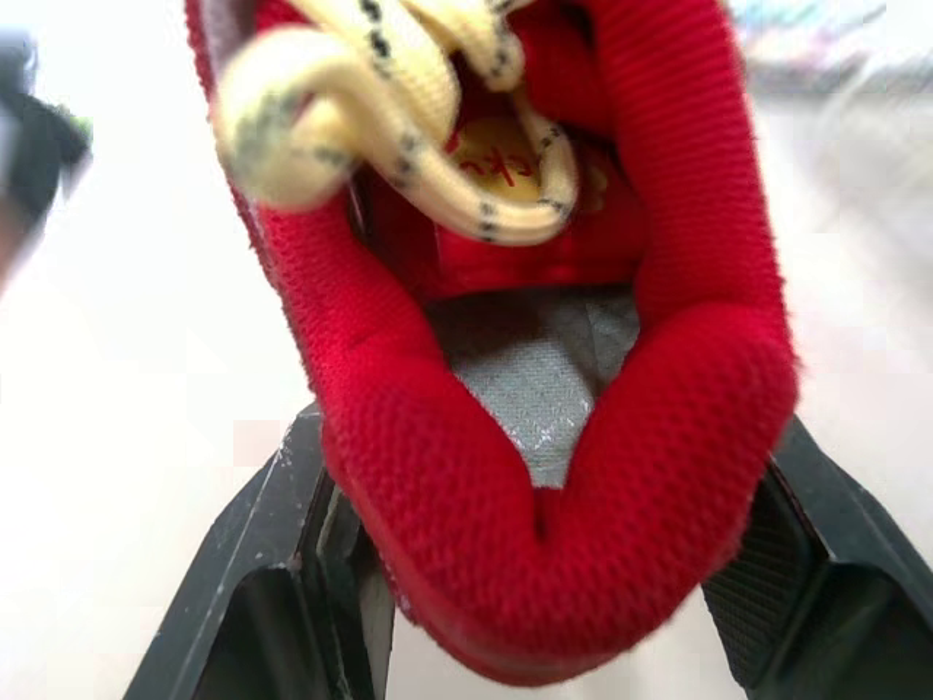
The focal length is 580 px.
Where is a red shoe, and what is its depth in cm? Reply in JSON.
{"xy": [532, 582], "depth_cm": 5.3}
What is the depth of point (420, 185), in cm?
6.0
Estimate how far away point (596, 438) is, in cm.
6.0
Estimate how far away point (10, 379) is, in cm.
22.2
